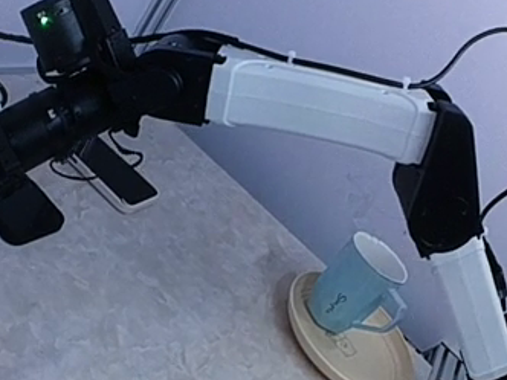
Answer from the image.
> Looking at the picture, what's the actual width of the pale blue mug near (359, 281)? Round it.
around 11 cm
